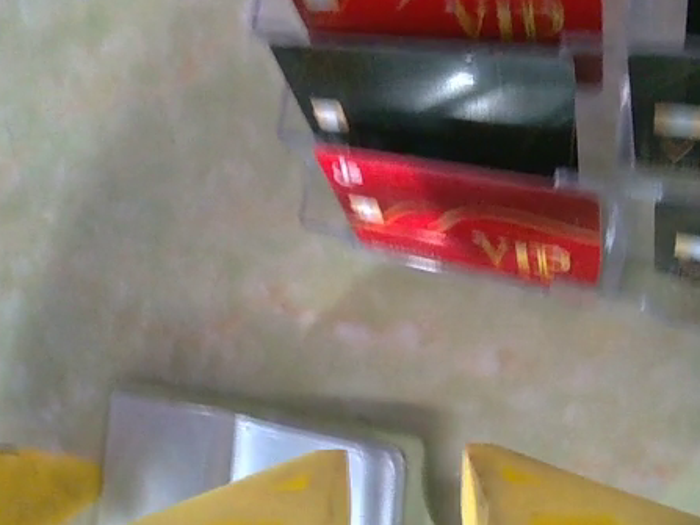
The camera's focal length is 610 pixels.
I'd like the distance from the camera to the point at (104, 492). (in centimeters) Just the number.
28.4

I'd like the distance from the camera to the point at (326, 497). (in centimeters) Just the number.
7.6

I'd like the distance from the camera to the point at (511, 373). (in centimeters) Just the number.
19.7

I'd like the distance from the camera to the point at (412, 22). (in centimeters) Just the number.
15.3

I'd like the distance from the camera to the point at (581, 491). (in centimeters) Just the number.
7.3

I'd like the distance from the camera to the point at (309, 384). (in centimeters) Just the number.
23.6

